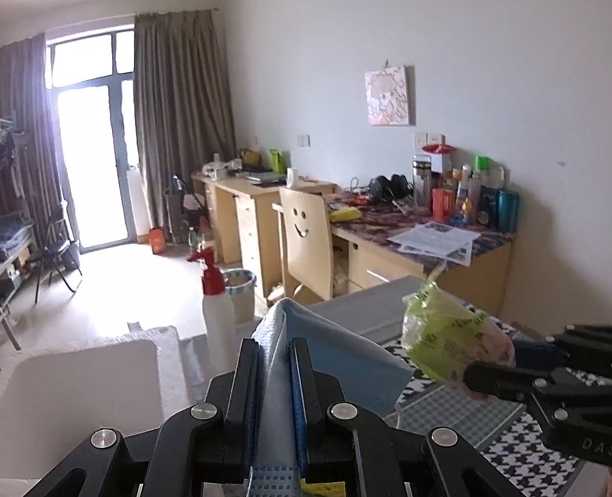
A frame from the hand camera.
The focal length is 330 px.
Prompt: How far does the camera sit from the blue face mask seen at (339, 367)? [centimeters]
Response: 14.9

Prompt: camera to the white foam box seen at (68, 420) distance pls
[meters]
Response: 0.222

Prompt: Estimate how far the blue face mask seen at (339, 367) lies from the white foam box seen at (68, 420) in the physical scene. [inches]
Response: 10.9

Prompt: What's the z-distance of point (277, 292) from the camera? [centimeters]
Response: 189.6

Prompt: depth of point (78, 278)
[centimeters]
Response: 254.9

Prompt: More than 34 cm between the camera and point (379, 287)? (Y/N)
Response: Y

